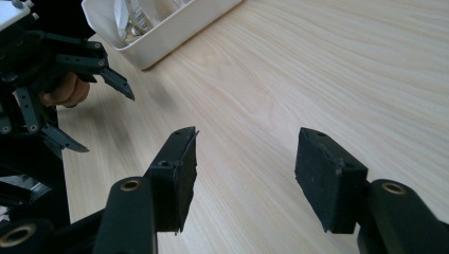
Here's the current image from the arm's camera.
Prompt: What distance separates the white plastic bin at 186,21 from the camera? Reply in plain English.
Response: It's 333 mm away.

